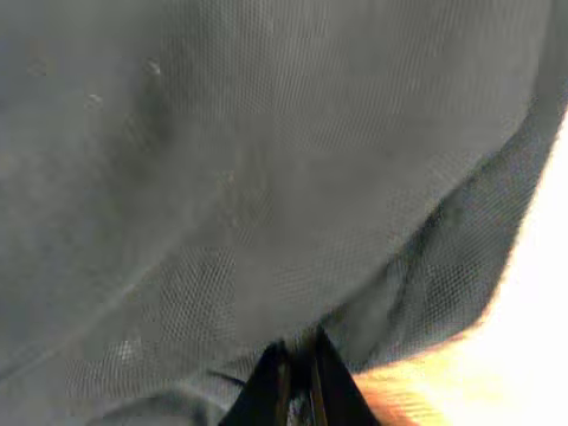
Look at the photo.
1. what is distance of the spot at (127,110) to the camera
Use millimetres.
around 99 millimetres
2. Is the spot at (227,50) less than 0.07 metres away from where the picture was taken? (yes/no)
no
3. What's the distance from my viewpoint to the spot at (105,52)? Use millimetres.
around 95 millimetres
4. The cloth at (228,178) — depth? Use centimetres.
around 9.7 centimetres
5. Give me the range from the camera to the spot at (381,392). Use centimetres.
around 11.2 centimetres
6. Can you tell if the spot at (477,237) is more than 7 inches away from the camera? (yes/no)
no
